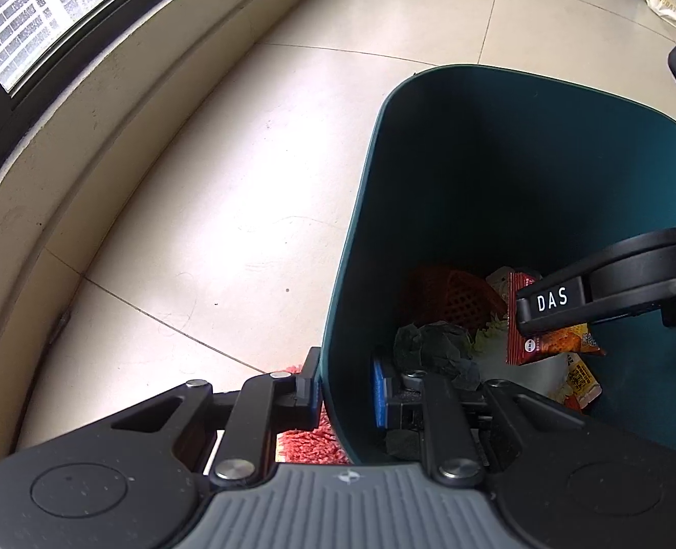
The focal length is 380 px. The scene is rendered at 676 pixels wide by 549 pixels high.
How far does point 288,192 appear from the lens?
536mm

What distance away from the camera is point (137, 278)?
1.659 ft

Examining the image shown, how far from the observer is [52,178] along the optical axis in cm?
42.2

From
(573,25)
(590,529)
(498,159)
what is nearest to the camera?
(590,529)

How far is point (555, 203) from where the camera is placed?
10.33 inches

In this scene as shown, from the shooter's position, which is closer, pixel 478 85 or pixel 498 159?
pixel 478 85

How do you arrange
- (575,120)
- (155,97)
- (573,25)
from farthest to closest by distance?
(573,25), (155,97), (575,120)

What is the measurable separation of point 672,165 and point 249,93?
0.667m

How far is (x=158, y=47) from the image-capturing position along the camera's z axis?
20.21 inches

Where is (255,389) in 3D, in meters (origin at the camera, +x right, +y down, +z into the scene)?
(-0.022, 0.031, 0.098)

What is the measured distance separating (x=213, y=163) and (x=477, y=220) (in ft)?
1.454

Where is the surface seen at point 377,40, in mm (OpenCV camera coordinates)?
(78, -483, 688)

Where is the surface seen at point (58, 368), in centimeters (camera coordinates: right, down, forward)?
(-42.4, 14.1, 45.7)

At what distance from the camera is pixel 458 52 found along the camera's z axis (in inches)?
25.67

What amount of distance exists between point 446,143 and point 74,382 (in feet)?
1.817

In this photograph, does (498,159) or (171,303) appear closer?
(498,159)

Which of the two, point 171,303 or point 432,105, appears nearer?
point 432,105

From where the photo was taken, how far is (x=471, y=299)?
12.22 inches

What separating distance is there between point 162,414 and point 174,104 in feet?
2.174

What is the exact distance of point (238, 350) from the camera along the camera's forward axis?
44.4 centimetres

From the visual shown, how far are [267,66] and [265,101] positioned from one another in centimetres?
11.8

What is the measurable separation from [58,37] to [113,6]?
0.336 feet

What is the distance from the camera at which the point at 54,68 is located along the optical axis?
383 millimetres
